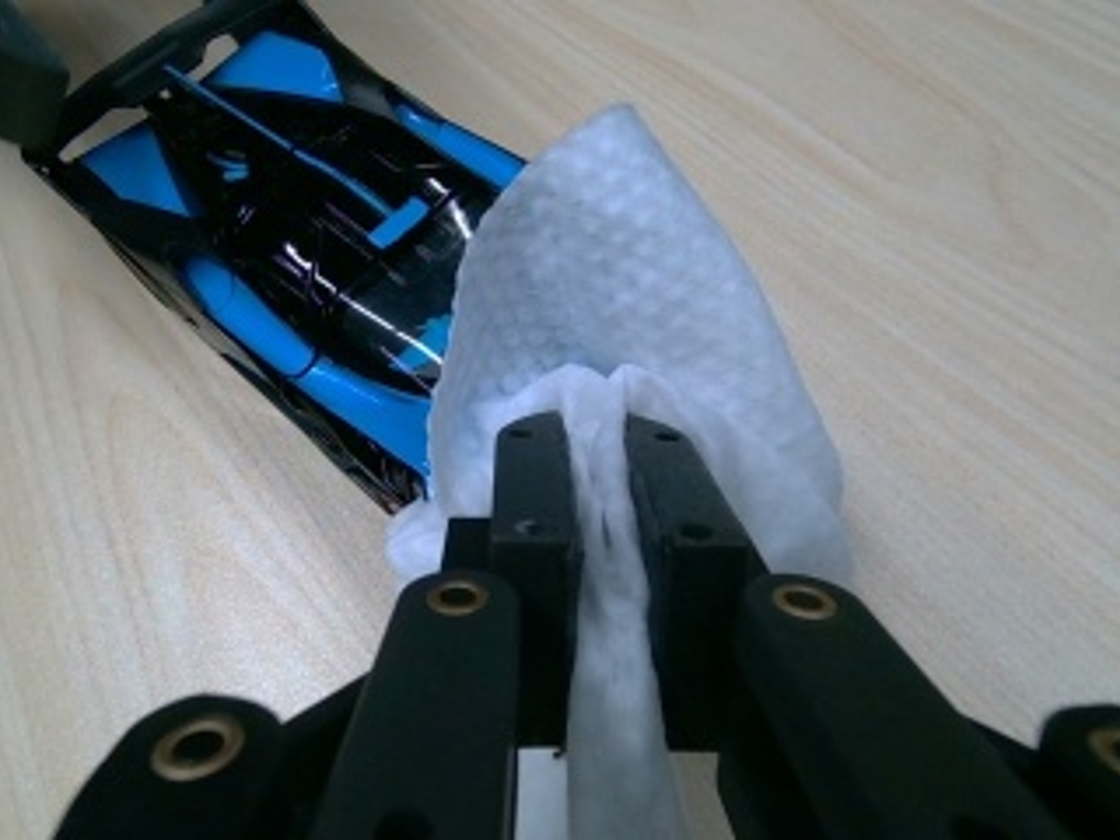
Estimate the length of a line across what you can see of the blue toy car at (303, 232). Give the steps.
True span ≈ 6.3 cm
Edge pixels: (204, 338), (422, 106)
Span in the image = √((422 − 204)² + (338 − 106)²) = 318 px
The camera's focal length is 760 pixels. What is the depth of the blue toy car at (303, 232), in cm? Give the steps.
Depth = focal length × true span / span in the image = 760 × 6.3 / 318 = 15.1 cm
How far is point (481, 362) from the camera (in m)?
0.095
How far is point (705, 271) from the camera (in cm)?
9.2
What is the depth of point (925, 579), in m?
0.120
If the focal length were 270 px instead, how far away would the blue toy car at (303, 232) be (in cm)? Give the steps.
Depth = focal length × true span / span in the image = 270 × 6.3 / 318 = 5.3 cm
